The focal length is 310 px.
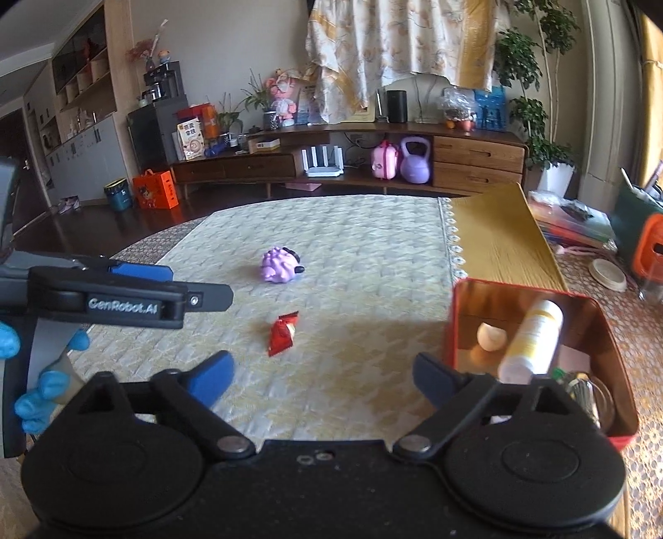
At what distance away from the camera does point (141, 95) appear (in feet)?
6.694

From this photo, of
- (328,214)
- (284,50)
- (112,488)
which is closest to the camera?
(112,488)

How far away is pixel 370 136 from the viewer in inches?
73.49

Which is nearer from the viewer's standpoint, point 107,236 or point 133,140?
point 107,236

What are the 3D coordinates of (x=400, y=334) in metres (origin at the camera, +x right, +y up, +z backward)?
(0.084, -0.058, -0.336)

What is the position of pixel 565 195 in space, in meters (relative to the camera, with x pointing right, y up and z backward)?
(1.369, 0.497, -1.322)

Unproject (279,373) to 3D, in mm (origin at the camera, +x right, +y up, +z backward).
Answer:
(-48, -94, -308)

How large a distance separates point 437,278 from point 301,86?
6.308 ft

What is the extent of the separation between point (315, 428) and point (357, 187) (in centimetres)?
183.4

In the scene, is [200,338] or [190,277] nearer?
[200,338]

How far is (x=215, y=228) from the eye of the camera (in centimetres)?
62.3

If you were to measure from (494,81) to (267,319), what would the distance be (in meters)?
1.758

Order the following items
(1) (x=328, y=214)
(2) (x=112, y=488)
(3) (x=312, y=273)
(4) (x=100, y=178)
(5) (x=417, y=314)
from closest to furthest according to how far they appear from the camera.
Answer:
(2) (x=112, y=488)
(5) (x=417, y=314)
(3) (x=312, y=273)
(1) (x=328, y=214)
(4) (x=100, y=178)

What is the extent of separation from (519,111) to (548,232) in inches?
53.76

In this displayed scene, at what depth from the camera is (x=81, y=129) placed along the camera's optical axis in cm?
257.7

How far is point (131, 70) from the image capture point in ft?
6.627

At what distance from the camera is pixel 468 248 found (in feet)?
1.533

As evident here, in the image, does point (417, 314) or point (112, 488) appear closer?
point (112, 488)

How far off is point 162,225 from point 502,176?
87.32 inches

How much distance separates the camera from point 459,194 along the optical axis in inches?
60.59

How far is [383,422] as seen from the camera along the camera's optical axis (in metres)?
0.251

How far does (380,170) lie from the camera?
65.77 inches

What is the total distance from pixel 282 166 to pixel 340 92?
2.019 feet
